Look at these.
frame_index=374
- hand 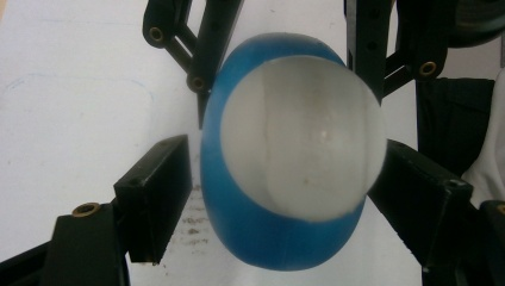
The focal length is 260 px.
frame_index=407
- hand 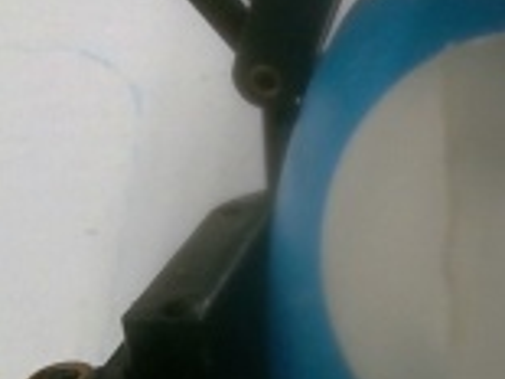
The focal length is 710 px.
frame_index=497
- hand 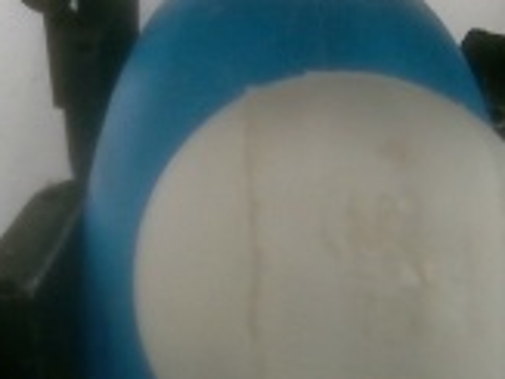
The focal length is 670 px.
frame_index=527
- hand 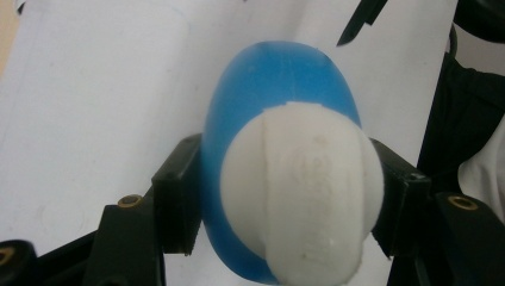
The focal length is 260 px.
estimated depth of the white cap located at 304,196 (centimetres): 5
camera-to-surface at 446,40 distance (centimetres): 31
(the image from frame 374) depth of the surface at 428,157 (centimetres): 40
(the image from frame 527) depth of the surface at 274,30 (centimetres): 31
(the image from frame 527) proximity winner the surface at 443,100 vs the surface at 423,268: surface at 423,268
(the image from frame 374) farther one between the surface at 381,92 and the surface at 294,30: surface at 294,30
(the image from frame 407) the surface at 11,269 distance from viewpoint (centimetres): 31
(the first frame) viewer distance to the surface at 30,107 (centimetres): 29
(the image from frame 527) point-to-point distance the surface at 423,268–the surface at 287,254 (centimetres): 5
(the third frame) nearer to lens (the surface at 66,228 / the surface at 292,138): surface at 292,138
